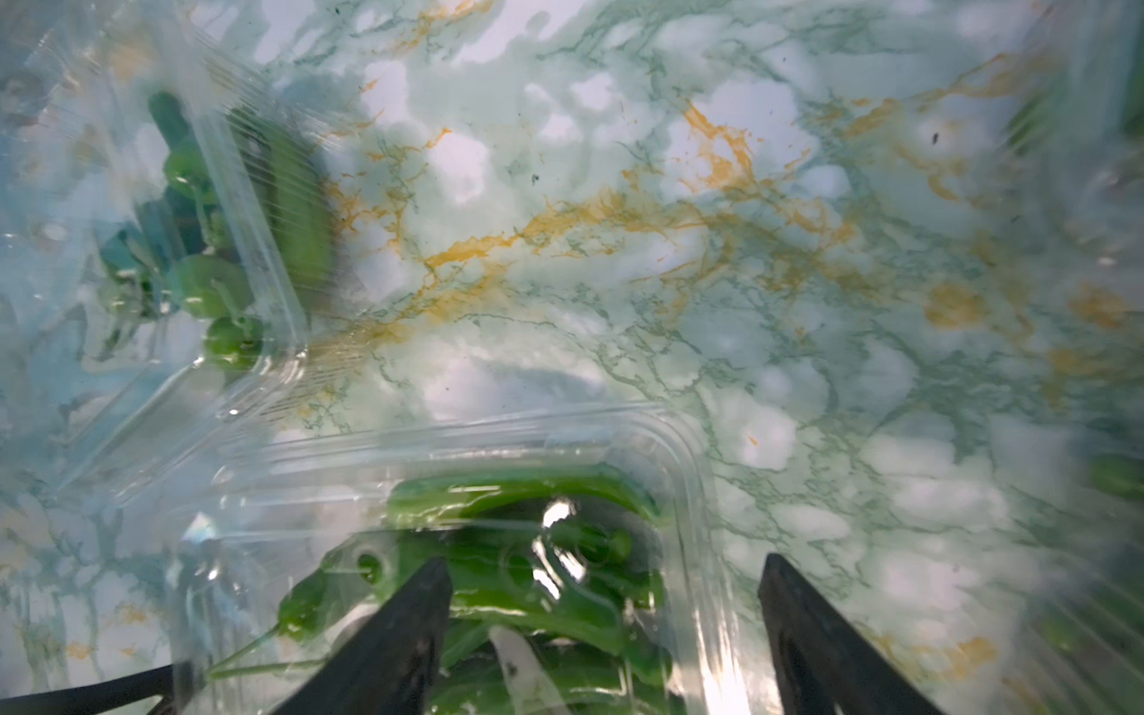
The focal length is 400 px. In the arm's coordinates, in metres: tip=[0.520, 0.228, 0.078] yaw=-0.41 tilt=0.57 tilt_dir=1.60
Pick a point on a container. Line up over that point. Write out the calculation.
Container: pixel (557, 507)
Going straight down, the gripper lands at: (630, 511)
Error right in the image ~ -0.025 m
Error up in the image ~ 0.001 m
Image right, in the arm's axes = (cos(yaw), sin(yaw)) = (cos(-0.41), sin(-0.41)) = (0.917, -0.399)
Image up, in the arm's axes = (-sin(yaw), cos(yaw)) = (0.399, 0.917)
Move = error right * image right + error up * image up = -0.025 * (0.917, -0.399) + 0.001 * (0.399, 0.917) = (-0.023, 0.011) m
Target = tip + move = (0.520, 0.228) + (-0.023, 0.011) = (0.497, 0.239) m
Length of the move = sqrt((-0.023)**2 + 0.011**2) = 0.025 m
Lined up before the move (within 0.02 m)? 0.025 >= 0.02, so no
